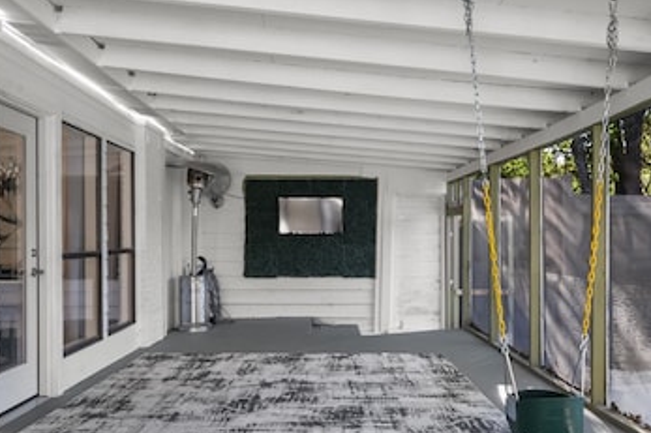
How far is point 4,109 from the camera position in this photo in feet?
15.1

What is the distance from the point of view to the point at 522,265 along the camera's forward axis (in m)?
6.37

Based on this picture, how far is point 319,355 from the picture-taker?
6.64 m

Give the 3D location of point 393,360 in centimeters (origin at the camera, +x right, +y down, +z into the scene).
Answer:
(70, 149, 634)

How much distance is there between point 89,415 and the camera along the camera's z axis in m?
4.43

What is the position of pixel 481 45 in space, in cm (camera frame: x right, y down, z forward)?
(102, -111, 409)

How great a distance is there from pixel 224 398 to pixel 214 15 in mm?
2852

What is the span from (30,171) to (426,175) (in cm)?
598

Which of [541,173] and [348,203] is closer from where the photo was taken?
[541,173]

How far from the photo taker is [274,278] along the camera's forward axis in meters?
9.69

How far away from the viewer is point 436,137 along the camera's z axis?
22.2ft

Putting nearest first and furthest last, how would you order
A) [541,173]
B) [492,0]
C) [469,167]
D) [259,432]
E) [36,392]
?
1. [492,0]
2. [259,432]
3. [36,392]
4. [541,173]
5. [469,167]

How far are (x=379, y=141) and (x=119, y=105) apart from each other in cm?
280

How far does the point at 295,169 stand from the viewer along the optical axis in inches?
383

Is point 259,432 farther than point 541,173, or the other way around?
point 541,173

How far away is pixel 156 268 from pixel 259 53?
4177 mm

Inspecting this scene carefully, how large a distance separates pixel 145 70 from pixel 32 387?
2.58 metres

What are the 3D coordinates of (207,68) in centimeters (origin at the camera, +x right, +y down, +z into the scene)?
(-85, -107, 461)

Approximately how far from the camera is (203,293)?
869cm

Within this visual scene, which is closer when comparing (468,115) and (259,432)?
(259,432)

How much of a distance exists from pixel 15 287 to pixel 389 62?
3179 millimetres

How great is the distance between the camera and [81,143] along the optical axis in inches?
226

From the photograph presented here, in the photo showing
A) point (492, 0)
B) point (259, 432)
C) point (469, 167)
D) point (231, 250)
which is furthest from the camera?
point (231, 250)
